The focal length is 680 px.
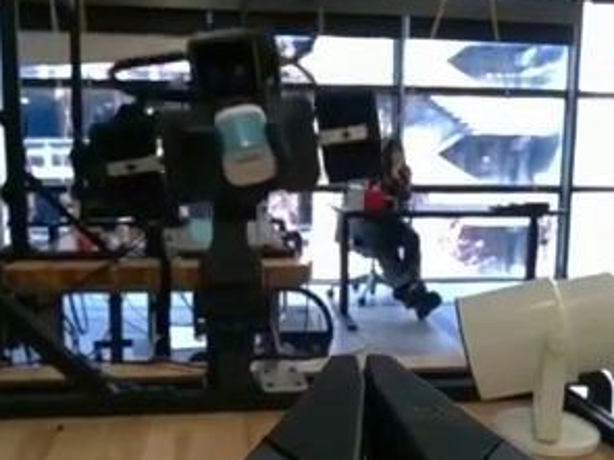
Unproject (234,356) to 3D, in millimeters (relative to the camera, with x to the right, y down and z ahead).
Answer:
(-80, 139, 735)

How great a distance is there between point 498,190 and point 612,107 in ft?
2.986

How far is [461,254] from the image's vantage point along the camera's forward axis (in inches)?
169.14

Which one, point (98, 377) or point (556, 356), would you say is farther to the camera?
point (98, 377)

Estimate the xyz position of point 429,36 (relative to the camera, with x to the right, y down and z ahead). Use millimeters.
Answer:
(771, -1211, 4338)

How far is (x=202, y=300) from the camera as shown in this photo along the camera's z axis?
70.9 centimetres

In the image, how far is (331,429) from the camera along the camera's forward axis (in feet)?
0.250

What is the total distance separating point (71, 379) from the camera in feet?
2.365

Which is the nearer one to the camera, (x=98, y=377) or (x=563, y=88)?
(x=98, y=377)

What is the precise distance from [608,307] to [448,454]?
610mm

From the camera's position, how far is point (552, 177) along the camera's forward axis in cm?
444.0

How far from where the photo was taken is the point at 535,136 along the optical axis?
4.425m

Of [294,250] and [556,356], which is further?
[294,250]

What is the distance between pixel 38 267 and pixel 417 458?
68.47 inches

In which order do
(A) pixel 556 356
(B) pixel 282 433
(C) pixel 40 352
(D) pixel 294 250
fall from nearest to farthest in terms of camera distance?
1. (B) pixel 282 433
2. (A) pixel 556 356
3. (C) pixel 40 352
4. (D) pixel 294 250

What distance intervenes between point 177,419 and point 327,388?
65.4 cm

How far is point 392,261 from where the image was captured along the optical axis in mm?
4092

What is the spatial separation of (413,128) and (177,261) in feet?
9.574

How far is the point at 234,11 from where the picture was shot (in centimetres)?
425.7

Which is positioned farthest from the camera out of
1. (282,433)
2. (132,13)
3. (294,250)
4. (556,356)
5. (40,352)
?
(132,13)

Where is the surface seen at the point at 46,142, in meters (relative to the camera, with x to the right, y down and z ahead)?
(-1.327, -0.443, 3.494)

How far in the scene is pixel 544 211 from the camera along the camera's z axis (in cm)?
429.9

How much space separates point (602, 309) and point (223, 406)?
399 mm
